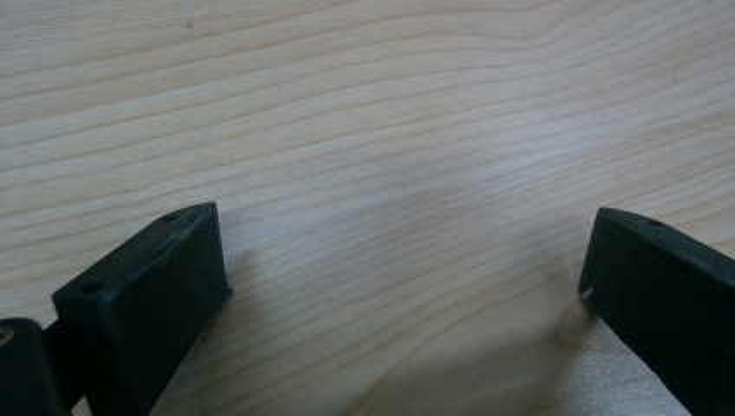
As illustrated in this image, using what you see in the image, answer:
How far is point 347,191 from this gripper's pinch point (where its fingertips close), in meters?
0.020

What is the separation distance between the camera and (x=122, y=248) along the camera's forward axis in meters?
0.067

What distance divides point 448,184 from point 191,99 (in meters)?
0.086

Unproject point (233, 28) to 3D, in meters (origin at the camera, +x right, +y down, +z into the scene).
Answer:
(-0.049, -0.065, 0.135)

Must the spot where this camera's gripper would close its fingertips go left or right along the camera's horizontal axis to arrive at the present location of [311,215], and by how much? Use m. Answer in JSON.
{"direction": "left", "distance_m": 0.025}

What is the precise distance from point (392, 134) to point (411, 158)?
0.034 ft

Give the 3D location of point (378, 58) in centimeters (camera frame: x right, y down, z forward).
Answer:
(0.4, -5.2, 13.0)

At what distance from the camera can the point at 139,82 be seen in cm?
12.5

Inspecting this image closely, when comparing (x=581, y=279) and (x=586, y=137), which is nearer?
(x=581, y=279)

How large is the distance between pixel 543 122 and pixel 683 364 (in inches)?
3.04

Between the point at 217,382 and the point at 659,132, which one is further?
the point at 659,132

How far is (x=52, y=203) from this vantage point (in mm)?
106

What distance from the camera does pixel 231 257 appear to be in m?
0.100

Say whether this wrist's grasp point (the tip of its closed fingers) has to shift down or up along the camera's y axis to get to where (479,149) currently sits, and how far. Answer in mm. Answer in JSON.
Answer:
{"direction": "up", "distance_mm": 25}

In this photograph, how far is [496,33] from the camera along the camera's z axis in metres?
0.135

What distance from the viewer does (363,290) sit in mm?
97

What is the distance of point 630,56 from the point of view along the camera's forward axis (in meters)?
0.131

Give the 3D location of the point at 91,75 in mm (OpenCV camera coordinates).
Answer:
(-93, -45, 126)

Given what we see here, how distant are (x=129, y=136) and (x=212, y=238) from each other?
6.2cm

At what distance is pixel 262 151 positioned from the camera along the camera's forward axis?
0.373ft

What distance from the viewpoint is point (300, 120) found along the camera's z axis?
11.9 centimetres

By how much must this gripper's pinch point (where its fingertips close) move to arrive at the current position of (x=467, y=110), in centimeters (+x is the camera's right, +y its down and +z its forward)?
(2.2, -3.9, 0.7)

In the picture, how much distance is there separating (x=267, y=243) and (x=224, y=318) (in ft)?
0.071

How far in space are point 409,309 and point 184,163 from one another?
0.078m

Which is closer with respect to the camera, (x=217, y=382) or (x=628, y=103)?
(x=217, y=382)
